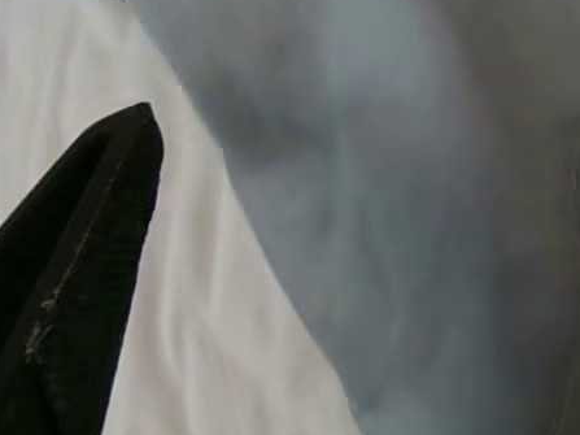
Compared with point (94,17), is point (199,352) farther from the camera? (yes/no)
Answer:
No.
Is point (174,303) nearer than 0.55m to the camera or not? (yes/no)
Answer:
Yes.
Can you measure point (196,264) to point (270,368)? (Unit: m)
Answer:
0.053m.
Depth of point (196,264) from the viewer? (Unit: m)
Answer:
0.337m.
